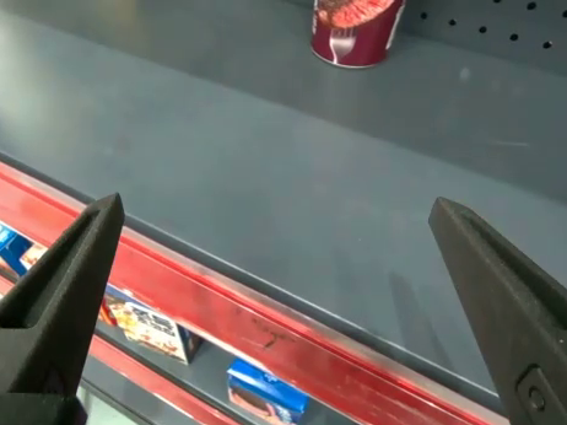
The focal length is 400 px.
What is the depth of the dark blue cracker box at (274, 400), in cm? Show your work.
True size ≈ 9.8 cm
Opposite edges: (229, 375), (301, 416)
Size in the image = sqrt((301 - 229)^2 + (416 - 375)^2) = 83 px
Distance = focal length * true size / size in the image = 400 * 9.8 / 83 = 47.2 cm
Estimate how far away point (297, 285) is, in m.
0.23
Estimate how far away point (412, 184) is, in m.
0.29
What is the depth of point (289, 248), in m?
0.25
